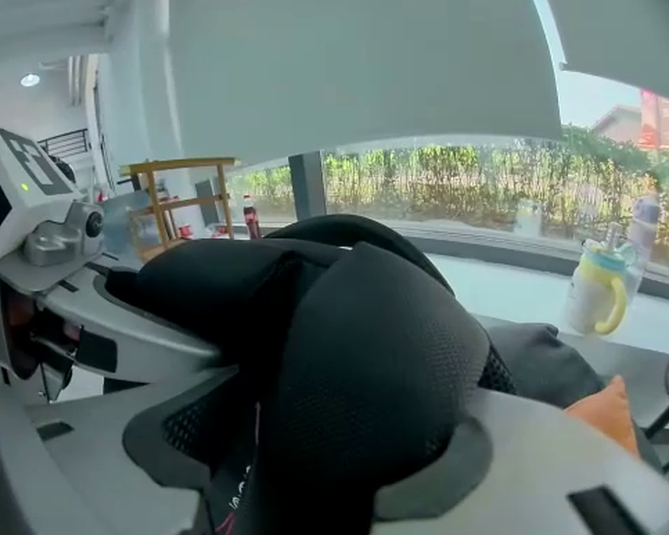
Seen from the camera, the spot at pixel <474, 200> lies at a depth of 730mm.
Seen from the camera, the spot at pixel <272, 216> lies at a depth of 1274mm.
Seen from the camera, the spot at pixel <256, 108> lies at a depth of 777mm.
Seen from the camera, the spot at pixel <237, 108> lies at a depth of 823mm.
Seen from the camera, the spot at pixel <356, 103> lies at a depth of 597mm.
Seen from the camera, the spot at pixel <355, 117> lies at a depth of 620mm.
